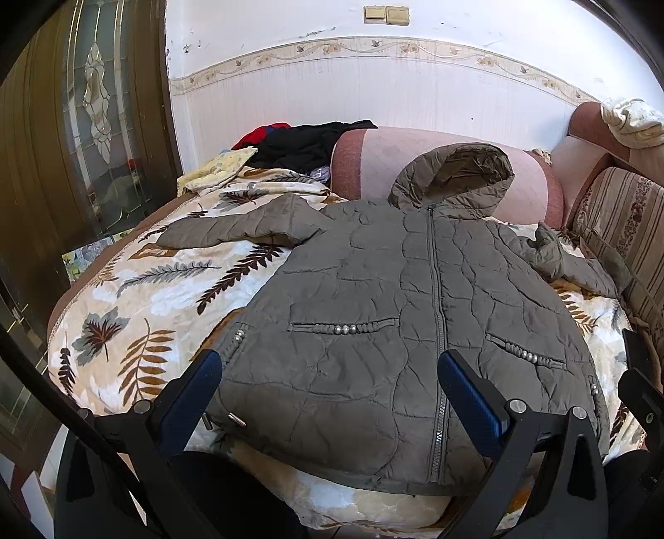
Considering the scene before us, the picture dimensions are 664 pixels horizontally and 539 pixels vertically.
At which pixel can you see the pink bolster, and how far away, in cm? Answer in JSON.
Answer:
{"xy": [373, 162], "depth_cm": 69.7}

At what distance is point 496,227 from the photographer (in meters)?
0.528

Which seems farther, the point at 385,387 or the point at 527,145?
the point at 527,145

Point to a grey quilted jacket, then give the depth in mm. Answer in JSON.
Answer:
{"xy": [373, 314], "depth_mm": 327}

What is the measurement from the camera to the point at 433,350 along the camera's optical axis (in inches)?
10.81

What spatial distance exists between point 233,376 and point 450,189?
0.634 meters

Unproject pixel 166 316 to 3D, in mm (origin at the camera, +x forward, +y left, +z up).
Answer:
(354, 270, -66)

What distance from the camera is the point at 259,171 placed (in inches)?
31.38

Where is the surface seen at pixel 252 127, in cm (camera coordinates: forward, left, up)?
(97.6, 35.2, 67.8)

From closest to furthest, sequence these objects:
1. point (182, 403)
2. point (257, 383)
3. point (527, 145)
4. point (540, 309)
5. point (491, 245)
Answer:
point (182, 403)
point (257, 383)
point (540, 309)
point (491, 245)
point (527, 145)

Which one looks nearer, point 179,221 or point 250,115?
point 179,221

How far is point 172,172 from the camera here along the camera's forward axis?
1.055 metres

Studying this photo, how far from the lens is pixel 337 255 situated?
431mm

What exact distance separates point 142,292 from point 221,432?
0.336 meters

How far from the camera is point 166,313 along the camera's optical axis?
36.0 centimetres

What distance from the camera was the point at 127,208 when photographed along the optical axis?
2.803ft

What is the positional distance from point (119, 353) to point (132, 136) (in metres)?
1.044

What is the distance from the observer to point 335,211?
58.0 centimetres

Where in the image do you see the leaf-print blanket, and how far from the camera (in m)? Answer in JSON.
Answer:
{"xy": [137, 299], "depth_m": 0.385}

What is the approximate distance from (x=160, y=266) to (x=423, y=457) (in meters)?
0.571
